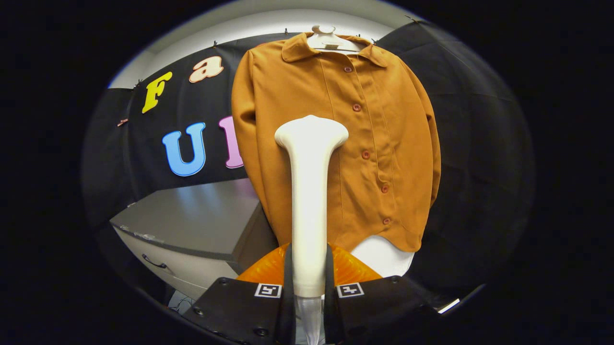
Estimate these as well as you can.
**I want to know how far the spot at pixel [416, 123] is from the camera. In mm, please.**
266 millimetres

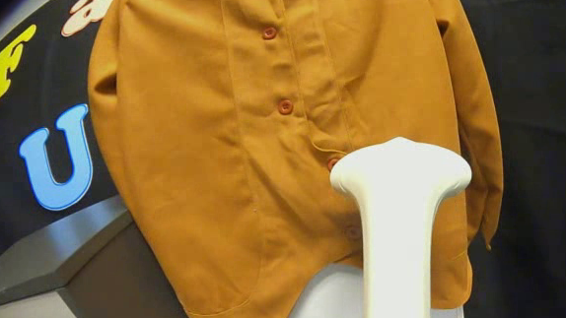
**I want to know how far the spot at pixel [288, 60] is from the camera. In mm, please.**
335 millimetres

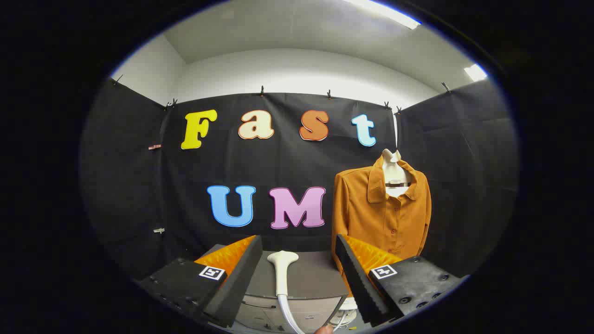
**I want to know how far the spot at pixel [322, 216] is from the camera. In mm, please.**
943 millimetres

